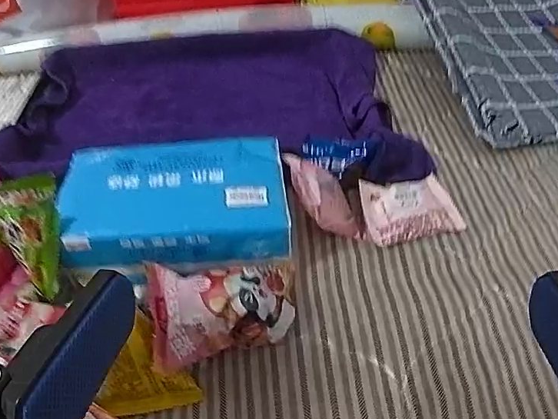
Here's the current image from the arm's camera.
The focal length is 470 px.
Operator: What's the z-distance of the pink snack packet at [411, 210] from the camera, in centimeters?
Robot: 34.4 cm
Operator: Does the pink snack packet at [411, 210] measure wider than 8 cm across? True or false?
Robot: false
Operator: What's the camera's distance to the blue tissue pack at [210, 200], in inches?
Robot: 11.2 in
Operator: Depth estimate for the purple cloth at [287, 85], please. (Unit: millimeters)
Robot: 482 mm
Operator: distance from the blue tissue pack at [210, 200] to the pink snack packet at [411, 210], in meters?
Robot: 0.146 m
